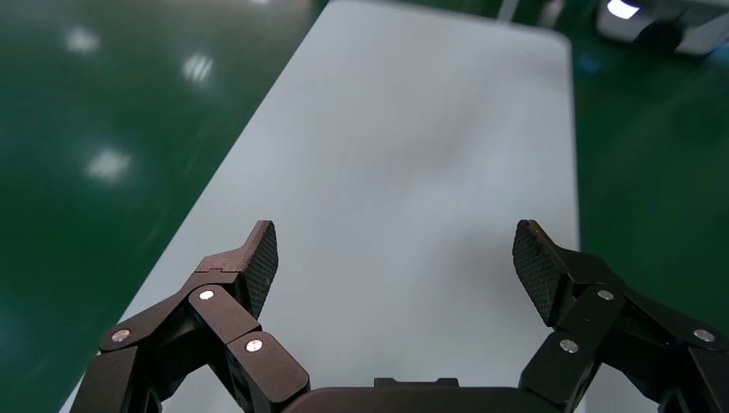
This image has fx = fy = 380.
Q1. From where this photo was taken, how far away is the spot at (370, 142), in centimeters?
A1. 65.2cm from the camera.

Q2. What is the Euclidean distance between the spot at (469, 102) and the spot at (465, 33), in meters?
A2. That's roughly 0.219m.

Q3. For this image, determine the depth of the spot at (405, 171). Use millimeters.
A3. I'd estimate 625mm.

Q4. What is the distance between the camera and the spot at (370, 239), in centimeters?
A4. Somewhere near 56.0cm.

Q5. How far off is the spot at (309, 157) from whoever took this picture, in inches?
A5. 24.5in, roughly.

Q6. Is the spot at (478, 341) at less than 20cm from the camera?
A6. No.

